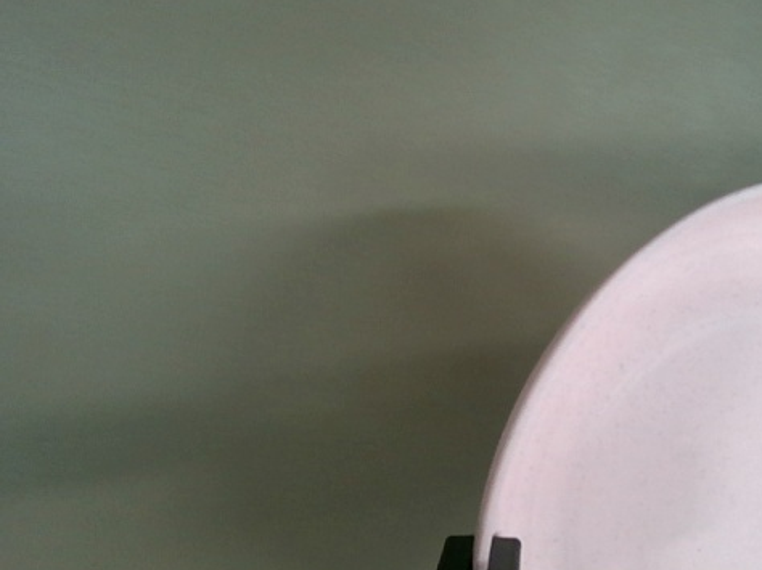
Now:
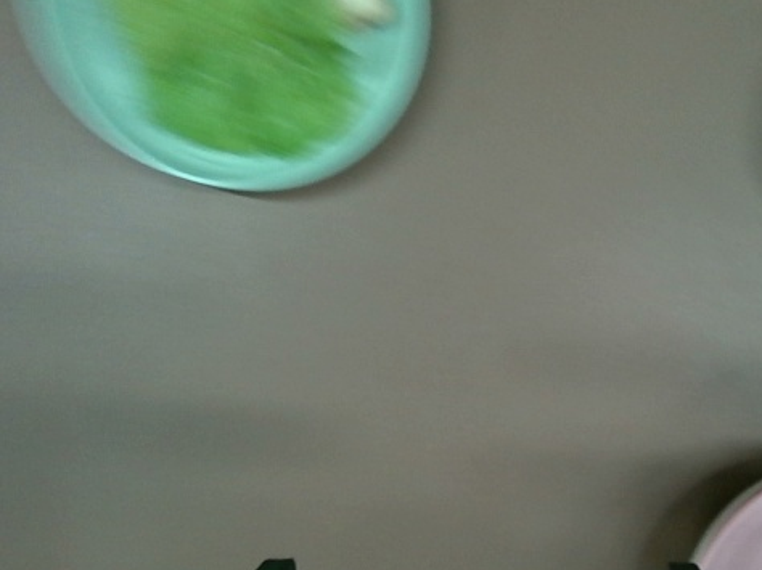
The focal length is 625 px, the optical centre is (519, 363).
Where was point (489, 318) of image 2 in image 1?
[438, 96]
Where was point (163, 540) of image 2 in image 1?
[64, 481]
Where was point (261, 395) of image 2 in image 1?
[141, 261]
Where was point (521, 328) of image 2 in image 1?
[483, 104]
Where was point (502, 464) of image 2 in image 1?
[488, 292]
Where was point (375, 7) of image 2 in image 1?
out of view
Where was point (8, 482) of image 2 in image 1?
out of view
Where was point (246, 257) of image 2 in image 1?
[44, 45]
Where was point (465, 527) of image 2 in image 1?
[457, 378]
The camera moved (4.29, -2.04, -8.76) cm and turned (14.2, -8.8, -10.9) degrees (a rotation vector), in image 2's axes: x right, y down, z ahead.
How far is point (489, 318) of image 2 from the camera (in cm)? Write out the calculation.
Same point in image 1: (438, 96)
Lens distortion: small
Without the rotation = (438, 96) rotated by (-14.2, 8.8, 10.9) degrees = (571, 264)
Parallax in x = 571 - 489 = 82 px
Pixels from centre = 571 - 519 = 52 px
Depth = (focal length * move right - pixels from centre * move ahead) / parallax = (625 * 4.29 - 52 * (-8.76)) / 82 = (2681.25 - (-455.52)) / 82 = 3136.77 / 82 = 38.3 cm
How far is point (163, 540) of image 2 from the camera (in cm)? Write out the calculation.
Same point in image 1: (64, 481)
Lens distortion: small
Without the rotation = (64, 481) rotated by (-14.2, 8.8, 10.9) degrees = (148, 552)
Parallax in x = 148 - 163 = -15 px
Pixels from centre = 148 - 519 = -371 px
Depth = (focal length * move right - pixels from centre * move ahead) / parallax = (625 * 4.29 - (-371) * (-8.76)) / (-15) = (2681.25 - 3249.96) / (-15) = -568.71 / (-15) = 37.9 cm
